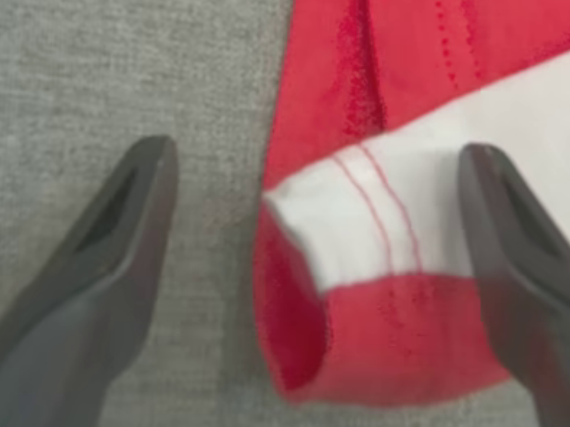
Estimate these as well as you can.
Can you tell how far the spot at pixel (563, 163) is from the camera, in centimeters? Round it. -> 11
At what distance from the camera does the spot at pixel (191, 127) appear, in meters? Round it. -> 0.11
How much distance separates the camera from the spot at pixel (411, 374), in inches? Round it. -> 4
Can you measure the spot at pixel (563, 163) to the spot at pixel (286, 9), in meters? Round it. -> 0.05
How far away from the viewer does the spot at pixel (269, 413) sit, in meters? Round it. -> 0.11
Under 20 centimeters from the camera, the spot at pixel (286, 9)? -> Yes
